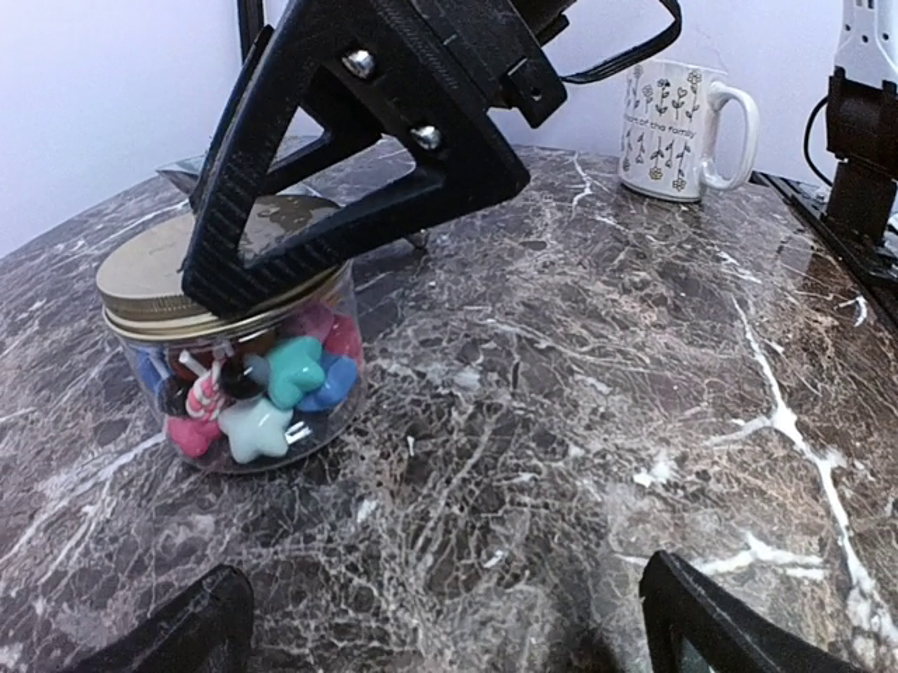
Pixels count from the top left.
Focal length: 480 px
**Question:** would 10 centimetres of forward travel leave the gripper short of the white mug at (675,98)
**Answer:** Yes.

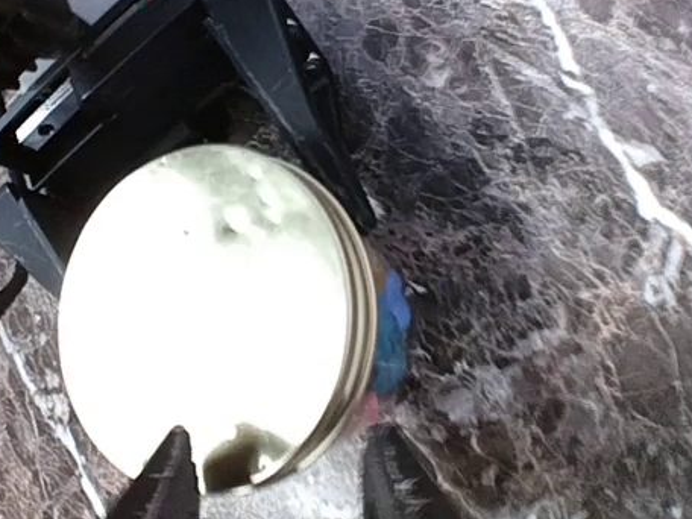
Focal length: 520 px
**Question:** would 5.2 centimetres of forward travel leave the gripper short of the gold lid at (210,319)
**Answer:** No.

